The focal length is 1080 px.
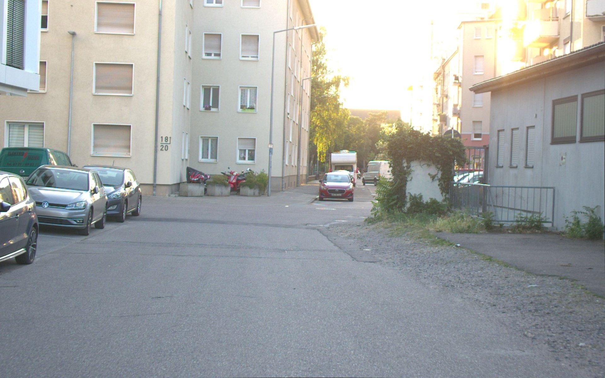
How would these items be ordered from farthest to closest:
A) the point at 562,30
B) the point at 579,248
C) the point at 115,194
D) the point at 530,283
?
the point at 562,30 → the point at 115,194 → the point at 579,248 → the point at 530,283

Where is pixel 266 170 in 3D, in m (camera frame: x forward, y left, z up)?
(65.51, 2.08, 0.90)

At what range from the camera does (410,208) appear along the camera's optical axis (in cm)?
3125

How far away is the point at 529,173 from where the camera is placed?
27.7m

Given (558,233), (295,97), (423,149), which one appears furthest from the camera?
(295,97)

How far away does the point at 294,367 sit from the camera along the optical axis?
8436 millimetres

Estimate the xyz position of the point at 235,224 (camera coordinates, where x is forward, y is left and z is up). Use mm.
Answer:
(30151, 1814, -1088)

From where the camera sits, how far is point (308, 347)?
9444 mm

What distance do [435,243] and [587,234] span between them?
10.4ft

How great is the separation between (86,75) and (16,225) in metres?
34.5

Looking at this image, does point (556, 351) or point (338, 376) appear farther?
point (556, 351)

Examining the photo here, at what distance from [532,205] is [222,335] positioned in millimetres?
18523

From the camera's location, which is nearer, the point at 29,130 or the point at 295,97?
the point at 29,130

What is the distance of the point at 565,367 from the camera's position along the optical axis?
860 centimetres

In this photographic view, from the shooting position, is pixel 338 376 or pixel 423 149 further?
pixel 423 149

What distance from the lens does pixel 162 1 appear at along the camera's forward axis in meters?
48.8

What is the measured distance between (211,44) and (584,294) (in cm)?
5413

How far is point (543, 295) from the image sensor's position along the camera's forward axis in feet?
43.5

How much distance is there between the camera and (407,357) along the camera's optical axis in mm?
8849

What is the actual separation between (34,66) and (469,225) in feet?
44.7

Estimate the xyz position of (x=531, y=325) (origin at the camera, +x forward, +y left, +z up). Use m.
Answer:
(10.82, -2.31, -1.40)

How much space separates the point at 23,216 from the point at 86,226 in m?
7.84

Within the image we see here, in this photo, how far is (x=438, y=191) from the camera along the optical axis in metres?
31.3
